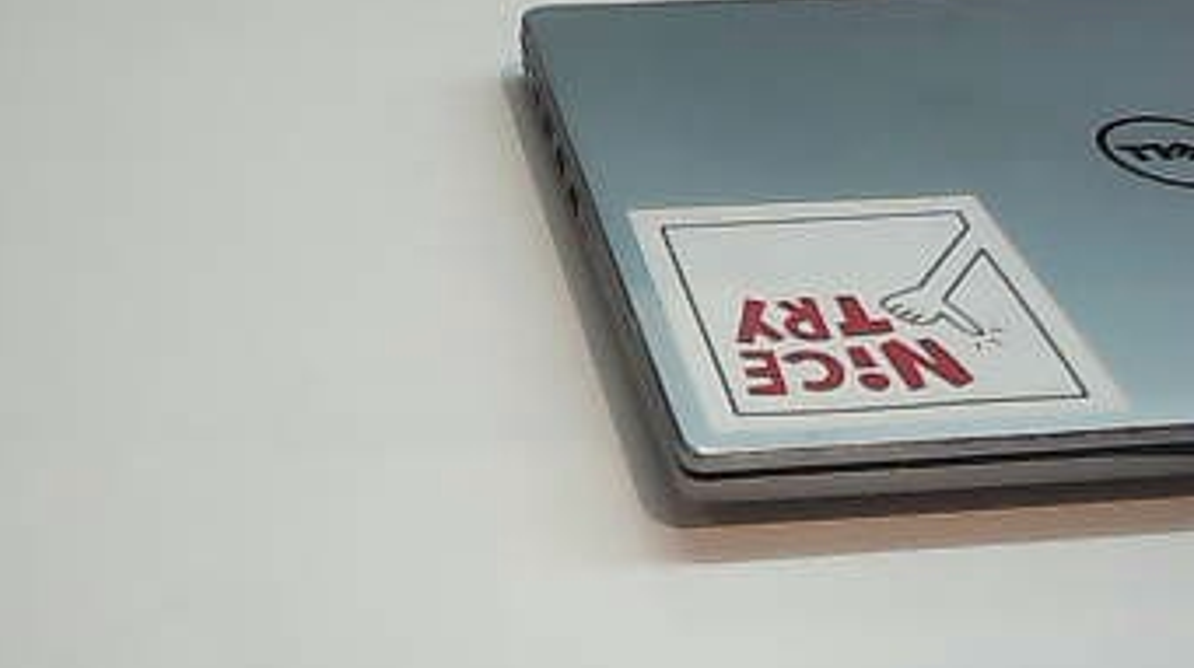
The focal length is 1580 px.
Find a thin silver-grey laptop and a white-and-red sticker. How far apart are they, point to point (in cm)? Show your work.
Thin silver-grey laptop: pixel (1059, 232), depth ≈ 39.2 cm
White-and-red sticker: pixel (810, 309), depth ≈ 36.1 cm
Gap across the image ≈ 7.0 cm
Depth gap = 39.2 - 36.1 = 3.1 cm
Straight-line distance = √(gap across the image² + depth gap²) = √(7.0² + 3.1²) = 7.7 cm
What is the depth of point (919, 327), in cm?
35.7
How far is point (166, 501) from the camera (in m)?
0.334
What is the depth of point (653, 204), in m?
0.399
